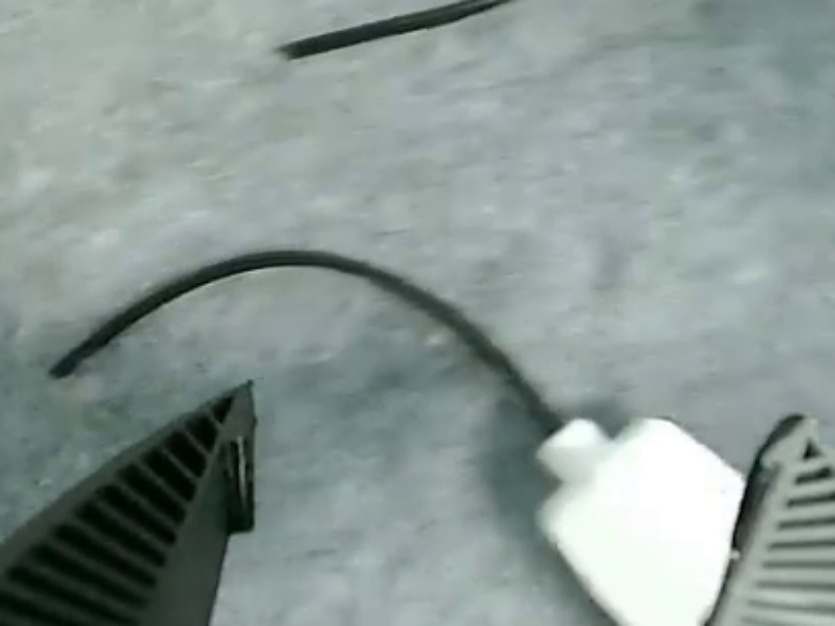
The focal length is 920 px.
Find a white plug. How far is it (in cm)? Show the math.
Location: (644, 535)
Edges: (582, 583), (718, 457)
Size in pixels = √((718 - 582)² + (583 - 457)²) = 185 px
True size ≈ 3.3 cm
Depth = focal length · true size / size in pixels = 920 · 3.3 / 185 = 16.4 cm
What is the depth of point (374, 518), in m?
0.181
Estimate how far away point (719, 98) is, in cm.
17.9
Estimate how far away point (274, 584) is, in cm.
18.3
